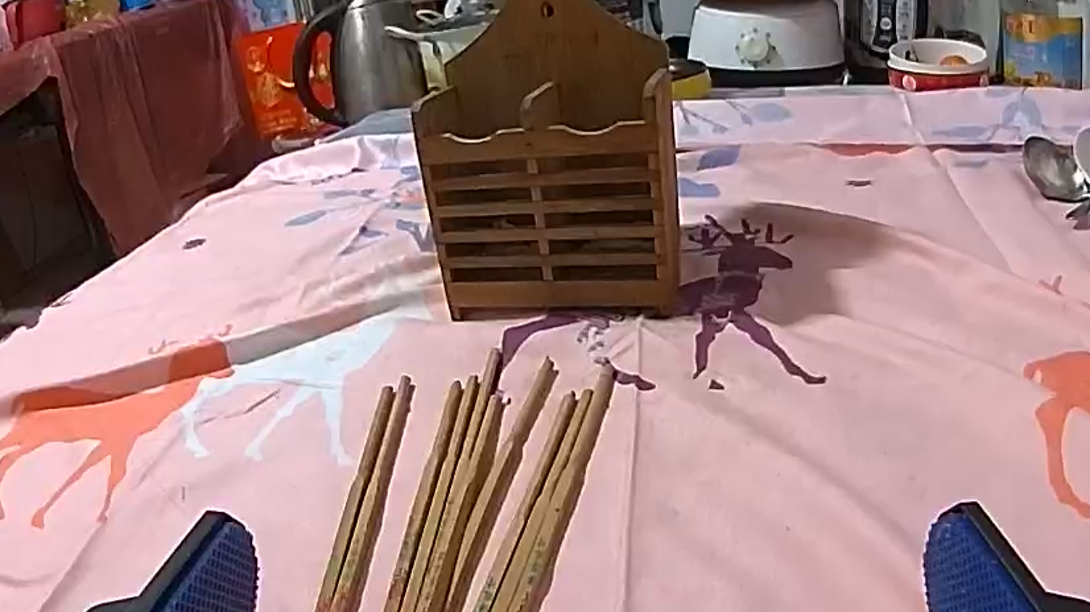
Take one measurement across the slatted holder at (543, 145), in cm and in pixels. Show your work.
Real size ≈ 15.0 cm
Edge pixels: (418, 154), (673, 143)
Size in pixels = √((673 - 418)² + (154 - 143)²) = 255 px
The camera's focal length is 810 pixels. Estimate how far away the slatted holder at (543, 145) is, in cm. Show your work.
Depth = focal length × real size / size in pixels = 810 × 15.0 / 255 = 47.6 cm
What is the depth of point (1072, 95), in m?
0.73
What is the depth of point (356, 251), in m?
0.63
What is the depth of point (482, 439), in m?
0.38
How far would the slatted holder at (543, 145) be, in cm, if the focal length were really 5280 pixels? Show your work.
Depth = focal length × real size / size in pixels = 5280 × 15.0 / 255 = 310.6 cm
